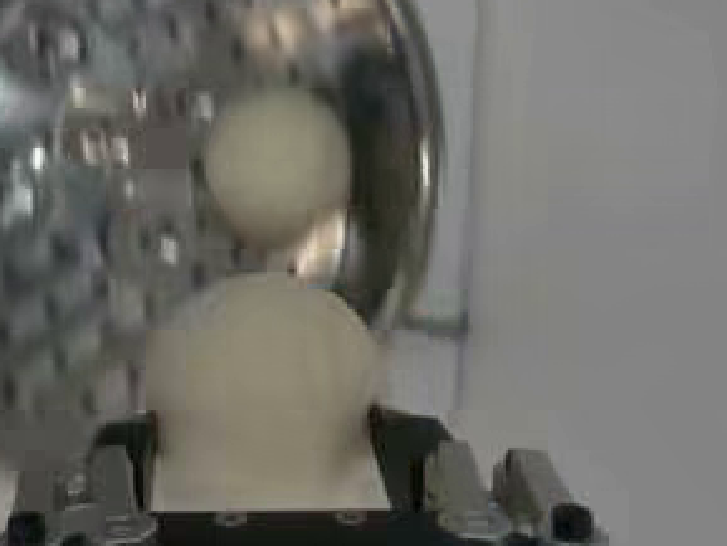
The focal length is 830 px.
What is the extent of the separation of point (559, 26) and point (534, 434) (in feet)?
1.06

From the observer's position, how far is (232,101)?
0.40 metres

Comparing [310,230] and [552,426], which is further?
[552,426]

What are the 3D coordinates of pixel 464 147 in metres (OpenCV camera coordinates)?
(0.079, -0.103, 0.693)

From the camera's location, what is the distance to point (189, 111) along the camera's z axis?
40.2 centimetres

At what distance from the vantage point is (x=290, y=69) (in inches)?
16.43

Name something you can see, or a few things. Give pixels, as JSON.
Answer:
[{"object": "off-white steamed baozi", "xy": [260, 378]}]

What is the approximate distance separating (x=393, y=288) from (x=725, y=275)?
23.9 cm

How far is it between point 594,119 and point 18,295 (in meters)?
0.44

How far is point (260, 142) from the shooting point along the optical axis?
0.37 m

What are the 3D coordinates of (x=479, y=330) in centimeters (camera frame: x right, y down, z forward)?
(8.5, 4.4, 65.7)

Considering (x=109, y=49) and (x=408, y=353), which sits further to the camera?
(x=408, y=353)

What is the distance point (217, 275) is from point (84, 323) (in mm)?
70

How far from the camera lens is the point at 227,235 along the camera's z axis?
15.95 inches

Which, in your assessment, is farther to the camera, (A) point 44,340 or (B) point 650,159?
(B) point 650,159

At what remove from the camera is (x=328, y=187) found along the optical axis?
0.38 metres

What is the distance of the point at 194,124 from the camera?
403 millimetres

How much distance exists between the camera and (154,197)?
1.276 feet
